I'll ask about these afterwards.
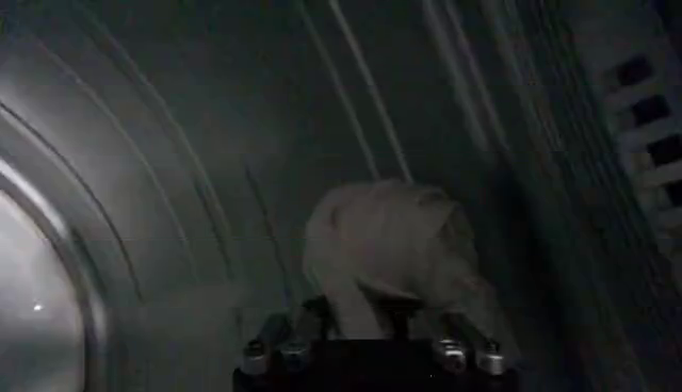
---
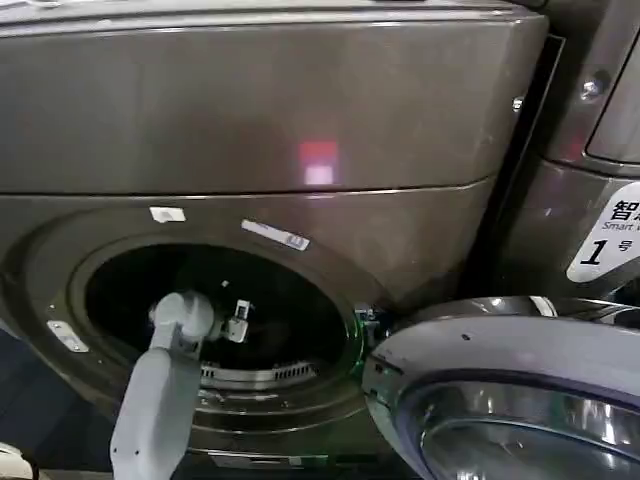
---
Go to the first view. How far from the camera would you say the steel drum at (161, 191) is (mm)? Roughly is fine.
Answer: ~211 mm
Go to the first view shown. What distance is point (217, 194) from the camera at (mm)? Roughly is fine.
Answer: ~213 mm
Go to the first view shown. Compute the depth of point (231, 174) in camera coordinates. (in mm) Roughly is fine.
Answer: ~211 mm
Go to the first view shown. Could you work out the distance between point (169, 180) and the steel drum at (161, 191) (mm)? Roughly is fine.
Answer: ~8 mm
